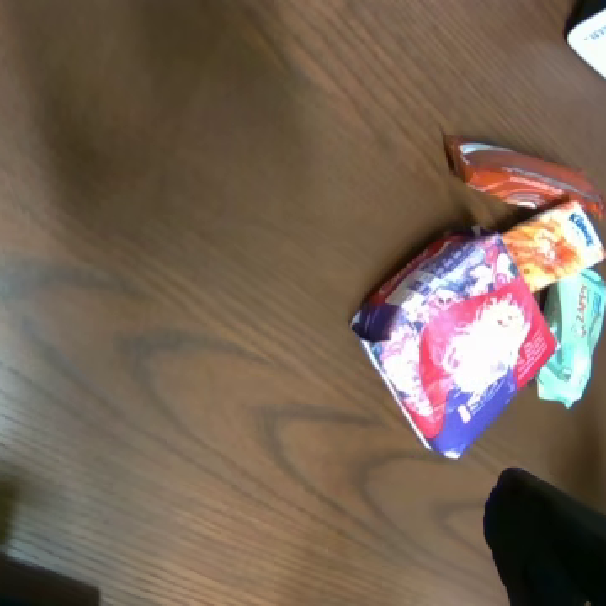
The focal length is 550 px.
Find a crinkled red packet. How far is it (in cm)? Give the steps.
Location: (536, 184)
Edge pixels: (518, 203), (532, 157)
Apparent size = sqrt((532 - 518)^2 + (203 - 157)^2) = 48 px
Real size ≈ 3.6 cm
Depth = focal length * real size / apparent size = 550 * 3.6 / 48 = 41.2 cm
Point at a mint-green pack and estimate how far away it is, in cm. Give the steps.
Location: (574, 312)
Edge pixels: (553, 399), (584, 270)
Apparent size = sqrt((584 - 553)^2 + (399 - 270)^2) = 133 px
Real size ≈ 11.1 cm
Depth = focal length * real size / apparent size = 550 * 11.1 / 133 = 45.9 cm
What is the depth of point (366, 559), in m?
0.440
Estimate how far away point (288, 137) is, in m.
0.379
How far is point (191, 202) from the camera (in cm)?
35.8
